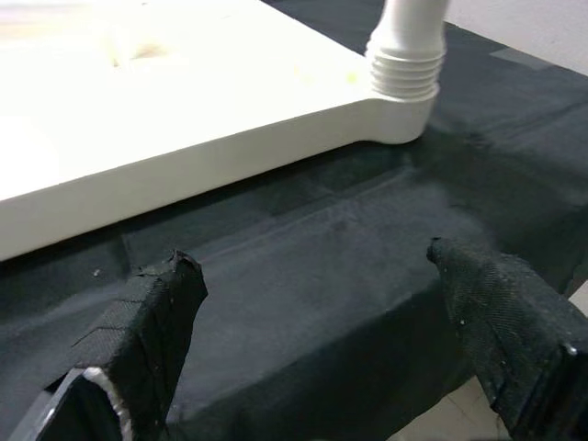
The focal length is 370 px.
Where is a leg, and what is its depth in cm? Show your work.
Position in the image: (404, 65)
Endpoints: (366, 46), (445, 51)
Size in the image = sqrt((445 - 366)^2 + (51 - 46)^2) = 79 px
True size: about 5.1 cm
Distance from the camera = focal length * true size / size in the image = 370 * 5.1 / 79 = 23.9 cm
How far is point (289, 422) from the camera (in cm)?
17.0
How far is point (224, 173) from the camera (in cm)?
22.8
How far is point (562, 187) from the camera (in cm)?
24.7
